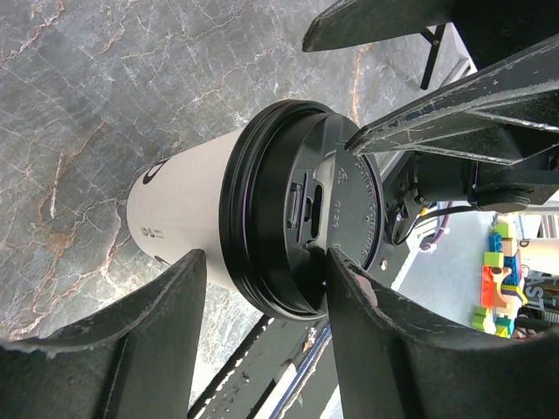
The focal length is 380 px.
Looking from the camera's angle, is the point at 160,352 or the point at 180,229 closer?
the point at 160,352

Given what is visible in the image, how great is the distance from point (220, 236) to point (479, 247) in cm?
67.0

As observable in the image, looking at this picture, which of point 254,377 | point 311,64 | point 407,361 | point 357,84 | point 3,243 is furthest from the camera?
point 357,84

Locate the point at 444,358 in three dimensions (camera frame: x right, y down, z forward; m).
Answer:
(0.021, 0.019, 0.049)

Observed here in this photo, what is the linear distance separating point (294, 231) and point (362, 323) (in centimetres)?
4.4

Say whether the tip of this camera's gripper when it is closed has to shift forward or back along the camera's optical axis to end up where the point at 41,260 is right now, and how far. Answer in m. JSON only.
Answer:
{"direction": "forward", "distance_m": 0.029}

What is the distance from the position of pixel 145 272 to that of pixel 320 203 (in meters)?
0.128

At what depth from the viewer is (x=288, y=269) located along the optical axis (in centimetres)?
12.4

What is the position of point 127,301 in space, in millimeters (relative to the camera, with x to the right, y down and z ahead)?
(-38, 23, 92)

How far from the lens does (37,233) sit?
0.177 m

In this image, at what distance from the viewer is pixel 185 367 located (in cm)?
10.9

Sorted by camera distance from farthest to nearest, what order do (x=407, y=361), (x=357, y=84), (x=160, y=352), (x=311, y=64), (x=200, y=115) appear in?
(x=357, y=84)
(x=311, y=64)
(x=200, y=115)
(x=160, y=352)
(x=407, y=361)

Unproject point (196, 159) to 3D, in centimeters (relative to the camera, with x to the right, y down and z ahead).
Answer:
(-3.6, -2.1, 15.9)

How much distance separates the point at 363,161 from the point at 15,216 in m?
0.161

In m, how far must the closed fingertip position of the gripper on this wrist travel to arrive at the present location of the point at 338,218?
0.033

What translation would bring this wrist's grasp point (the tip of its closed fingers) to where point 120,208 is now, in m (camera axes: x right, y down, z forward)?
(-0.082, -0.020, 0.058)

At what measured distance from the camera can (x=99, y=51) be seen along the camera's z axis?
0.199m

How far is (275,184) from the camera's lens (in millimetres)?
123

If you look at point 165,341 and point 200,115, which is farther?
point 200,115

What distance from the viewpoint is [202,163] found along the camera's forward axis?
0.152 m

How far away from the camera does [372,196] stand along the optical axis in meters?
0.170

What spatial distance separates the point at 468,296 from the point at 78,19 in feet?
2.160

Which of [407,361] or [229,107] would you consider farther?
[229,107]

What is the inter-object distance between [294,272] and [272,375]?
20.2 centimetres

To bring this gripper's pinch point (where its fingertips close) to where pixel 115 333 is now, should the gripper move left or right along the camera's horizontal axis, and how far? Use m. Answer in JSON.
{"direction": "left", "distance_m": 0.026}

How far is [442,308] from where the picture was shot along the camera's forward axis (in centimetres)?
54.9

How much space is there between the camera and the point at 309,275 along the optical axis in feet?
0.436
